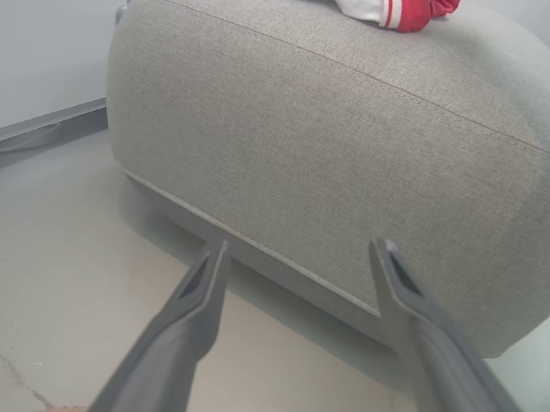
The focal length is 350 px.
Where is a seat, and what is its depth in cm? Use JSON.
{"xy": [348, 151], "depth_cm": 29.8}
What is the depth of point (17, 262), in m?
0.427
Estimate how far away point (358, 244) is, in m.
0.334
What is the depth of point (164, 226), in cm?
53.3
